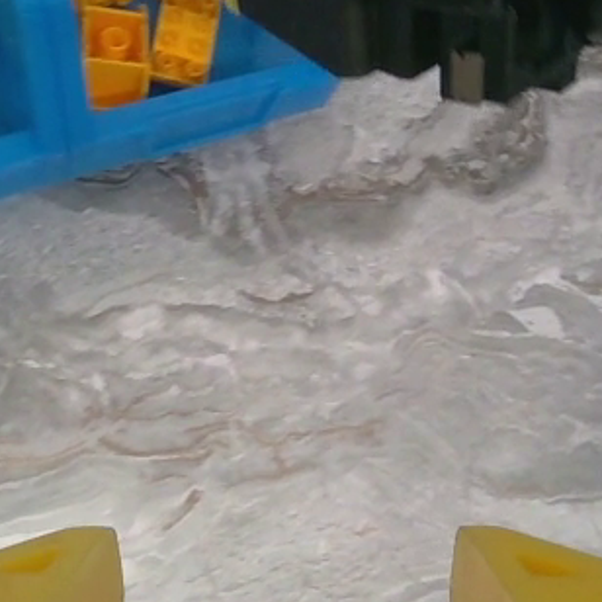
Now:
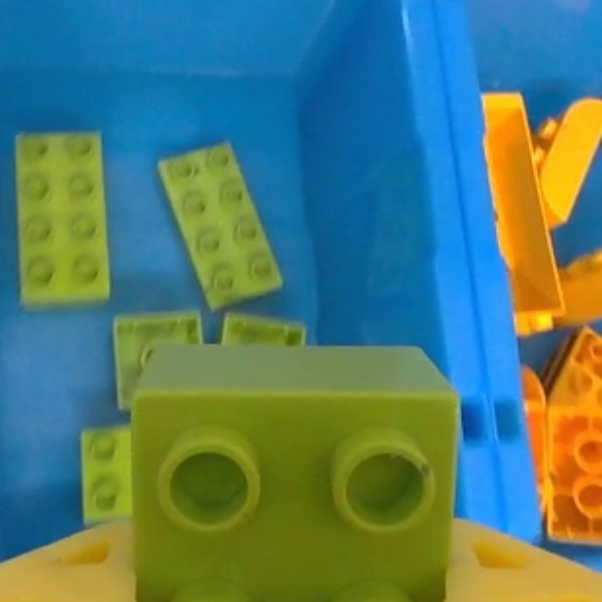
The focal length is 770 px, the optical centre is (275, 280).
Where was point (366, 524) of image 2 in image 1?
moved
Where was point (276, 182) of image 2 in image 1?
out of view
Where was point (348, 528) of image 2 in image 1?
moved
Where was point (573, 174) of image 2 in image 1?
out of view
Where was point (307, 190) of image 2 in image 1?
out of view
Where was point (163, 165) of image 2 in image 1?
out of view
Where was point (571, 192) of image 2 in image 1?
out of view
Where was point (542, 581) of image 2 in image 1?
on the gripper
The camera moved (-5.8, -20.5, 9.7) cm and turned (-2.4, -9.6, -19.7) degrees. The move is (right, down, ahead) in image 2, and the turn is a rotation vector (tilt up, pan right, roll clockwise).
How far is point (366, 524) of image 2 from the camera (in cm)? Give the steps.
Match in image 1: it moved, so can't triangulate
Depth: about 6.7 cm
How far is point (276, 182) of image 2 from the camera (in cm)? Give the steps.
Match in image 1: out of view, so can't triangulate
Depth: about 32.6 cm
